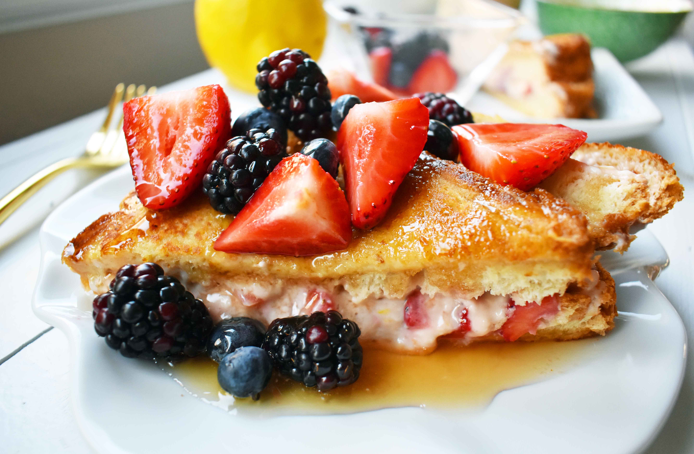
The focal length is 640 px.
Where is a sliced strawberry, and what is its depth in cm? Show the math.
Pixel: (291, 214)
Edge pixels: (214, 246), (343, 193)
Apparent span = sqrt((343 - 214)^2 + (246 - 193)^2) = 139 px
Physical span: about 3.2 cm
Distance = focal length * physical span / apparent span = 640 * 3.2 / 139 = 14.7 cm
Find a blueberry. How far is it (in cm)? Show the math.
Pixel: (234, 336)
Edge pixels: (207, 347), (264, 325)
Apparent span = sqrt((264 - 207)^2 + (347 - 325)^2) = 61 px
Physical span: about 1.4 cm
Distance = focal length * physical span / apparent span = 640 * 1.4 / 61 = 14.7 cm
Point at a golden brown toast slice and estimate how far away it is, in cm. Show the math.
Pixel: (384, 261)
Edge pixels: (63, 257), (608, 278)
Apparent span = sqrt((608 - 63)^2 + (278 - 257)^2) = 545 px
Physical span: about 13.3 cm
Distance = focal length * physical span / apparent span = 640 * 13.3 / 545 = 15.6 cm
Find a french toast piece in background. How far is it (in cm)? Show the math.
Pixel: (615, 190)
Edge pixels: (542, 182), (681, 197)
Apparent span = sqrt((681 - 542)^2 + (197 - 182)^2) = 140 px
Physical span: about 3.5 cm
Distance = focal length * physical span / apparent span = 640 * 3.5 / 140 = 16.0 cm
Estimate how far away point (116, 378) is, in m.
0.139
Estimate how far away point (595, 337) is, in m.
0.155
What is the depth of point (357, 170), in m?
0.152
